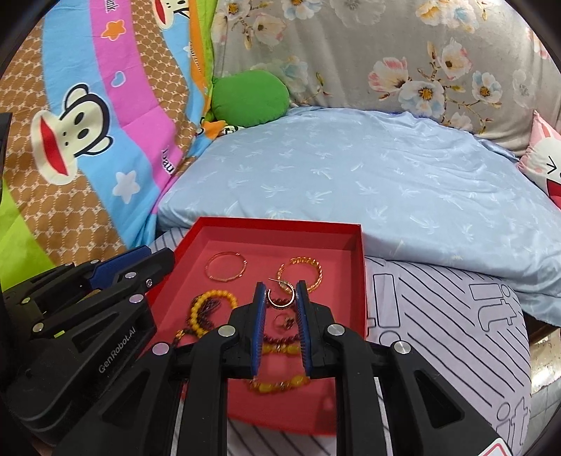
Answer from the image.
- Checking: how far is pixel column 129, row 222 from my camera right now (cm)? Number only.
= 33.7
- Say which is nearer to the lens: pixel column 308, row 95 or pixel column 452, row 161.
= pixel column 452, row 161
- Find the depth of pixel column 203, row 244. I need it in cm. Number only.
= 33.7
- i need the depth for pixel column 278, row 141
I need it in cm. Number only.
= 59.1
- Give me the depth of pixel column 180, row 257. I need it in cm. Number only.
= 28.2
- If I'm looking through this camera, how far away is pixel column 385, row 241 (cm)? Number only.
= 27.1
